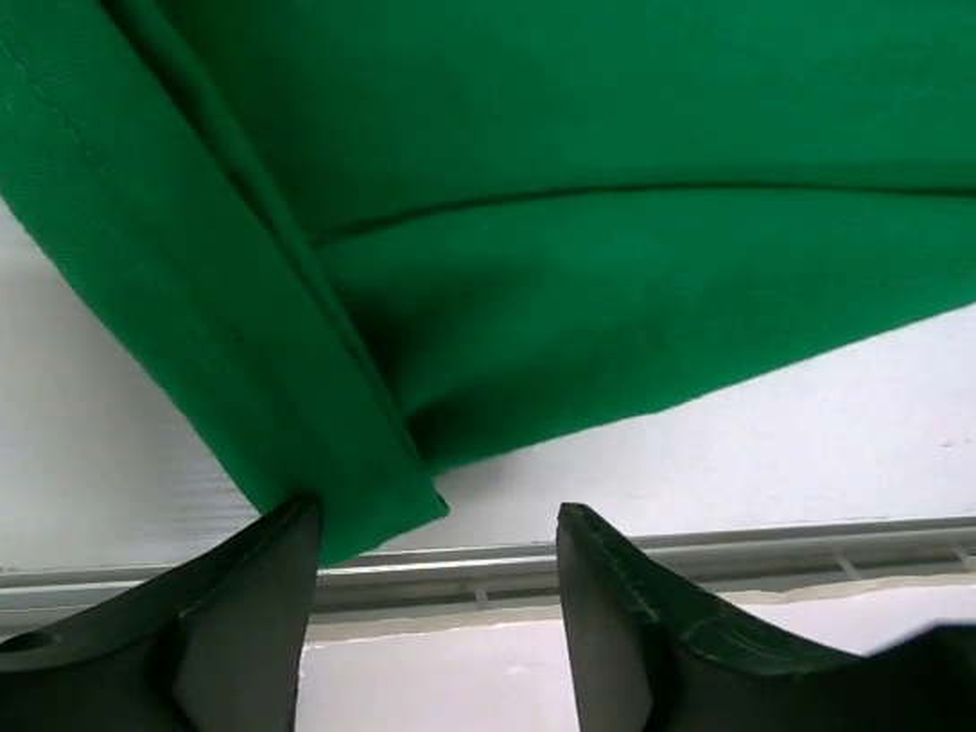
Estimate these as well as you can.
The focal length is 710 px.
[request] The green cloth located at x=404, y=241: still ahead of the fingertips after they advance 0.4 inches in the direction they face?
[reply] yes
[request] The green cloth located at x=404, y=241 sideways from the fingers: how far, in inches?
[reply] left 0.2
